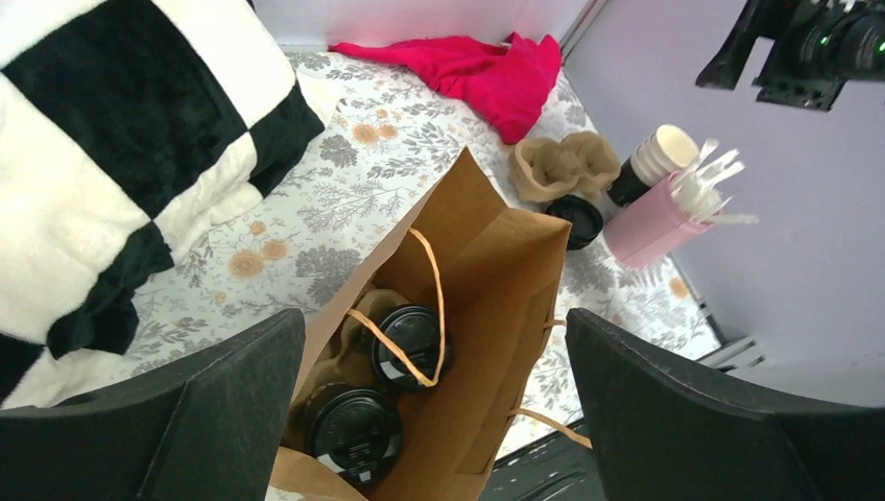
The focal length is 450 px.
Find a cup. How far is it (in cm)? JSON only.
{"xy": [652, 227], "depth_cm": 72.2}
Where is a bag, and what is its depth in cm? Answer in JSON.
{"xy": [499, 244], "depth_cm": 39.7}
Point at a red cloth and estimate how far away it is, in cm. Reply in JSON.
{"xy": [499, 77], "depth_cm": 83.7}
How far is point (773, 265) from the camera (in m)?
0.78
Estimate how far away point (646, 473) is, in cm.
9.2
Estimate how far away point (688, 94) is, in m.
0.84
